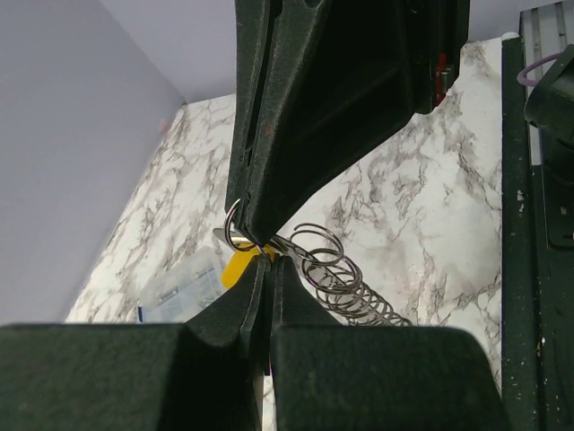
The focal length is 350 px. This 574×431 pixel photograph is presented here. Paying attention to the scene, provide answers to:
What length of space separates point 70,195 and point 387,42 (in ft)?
2.356

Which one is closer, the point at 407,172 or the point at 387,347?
the point at 387,347

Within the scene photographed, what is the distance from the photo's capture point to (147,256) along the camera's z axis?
64.2 cm

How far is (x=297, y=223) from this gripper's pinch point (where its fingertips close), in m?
0.380

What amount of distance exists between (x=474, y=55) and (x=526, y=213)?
0.962ft

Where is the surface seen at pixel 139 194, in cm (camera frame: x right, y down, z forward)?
(-32.9, -5.6, 76.4)

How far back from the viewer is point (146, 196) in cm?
74.7

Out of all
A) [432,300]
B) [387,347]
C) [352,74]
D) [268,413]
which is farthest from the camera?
[432,300]

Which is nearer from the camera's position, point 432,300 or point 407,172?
point 432,300

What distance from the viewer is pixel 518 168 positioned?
0.426 meters

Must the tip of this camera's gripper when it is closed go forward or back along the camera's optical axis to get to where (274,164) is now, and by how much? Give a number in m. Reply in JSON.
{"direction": "back", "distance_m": 0.033}

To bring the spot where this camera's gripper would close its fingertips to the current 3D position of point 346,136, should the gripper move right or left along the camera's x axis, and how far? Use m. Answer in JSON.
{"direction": "right", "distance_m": 0.029}

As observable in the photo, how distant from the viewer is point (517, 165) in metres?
0.428

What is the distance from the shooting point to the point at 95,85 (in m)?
0.708

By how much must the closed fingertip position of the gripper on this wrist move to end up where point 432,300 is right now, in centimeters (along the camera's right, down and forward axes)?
(16.5, 7.0, 23.8)

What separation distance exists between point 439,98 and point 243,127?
7.6 centimetres

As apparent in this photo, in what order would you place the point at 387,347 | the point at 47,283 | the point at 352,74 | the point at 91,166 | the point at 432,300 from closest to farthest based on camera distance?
the point at 387,347 → the point at 352,74 → the point at 432,300 → the point at 47,283 → the point at 91,166

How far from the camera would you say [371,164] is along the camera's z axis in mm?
523

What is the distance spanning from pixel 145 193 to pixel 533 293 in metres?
0.700

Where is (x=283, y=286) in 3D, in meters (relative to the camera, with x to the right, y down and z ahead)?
(-0.002, 0.020, 0.104)

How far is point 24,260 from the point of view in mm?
606

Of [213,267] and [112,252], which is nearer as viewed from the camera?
[213,267]

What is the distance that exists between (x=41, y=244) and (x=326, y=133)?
686mm

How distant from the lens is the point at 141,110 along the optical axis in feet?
2.632

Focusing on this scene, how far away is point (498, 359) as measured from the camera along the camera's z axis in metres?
0.333

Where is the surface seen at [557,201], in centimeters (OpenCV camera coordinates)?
(29.1, -2.0, 37.9)

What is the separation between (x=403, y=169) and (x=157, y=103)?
627mm
